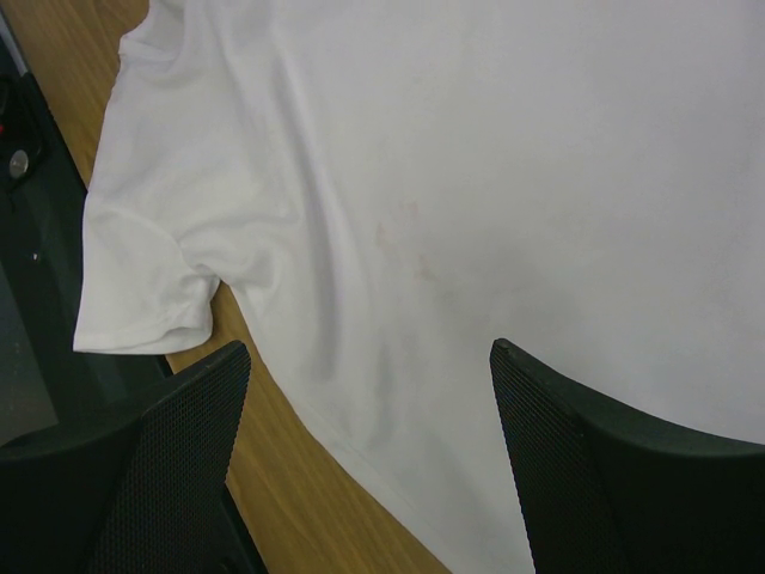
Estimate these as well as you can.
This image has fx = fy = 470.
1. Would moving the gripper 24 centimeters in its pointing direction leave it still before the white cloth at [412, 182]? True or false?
false
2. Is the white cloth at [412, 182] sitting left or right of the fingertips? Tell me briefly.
From what I can see, right.
